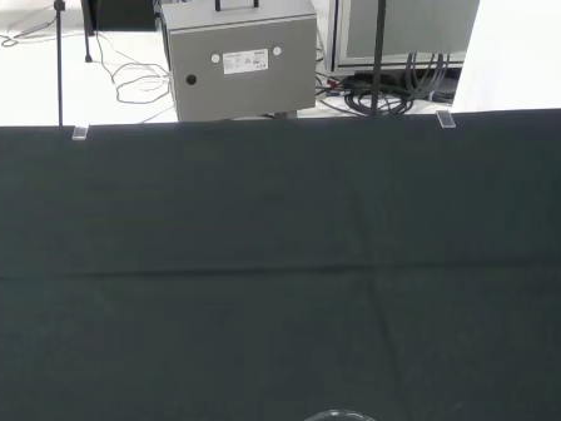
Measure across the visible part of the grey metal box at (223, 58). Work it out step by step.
Physical span ≈ 39.3 cm
Edge pixels: (169, 61), (314, 54)
Span in pixels = √((314 - 169)² + (61 - 54)²) = 145 px
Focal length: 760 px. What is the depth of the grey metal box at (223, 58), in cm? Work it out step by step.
Depth = focal length × physical span / span in pixels = 760 × 39.3 / 145 = 206.0 cm
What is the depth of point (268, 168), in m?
0.963
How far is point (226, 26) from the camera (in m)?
1.990
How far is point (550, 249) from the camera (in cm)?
83.0
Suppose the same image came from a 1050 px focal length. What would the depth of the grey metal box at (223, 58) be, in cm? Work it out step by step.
Depth = focal length × physical span / span in pixels = 1050 × 39.3 / 145 = 284.6 cm
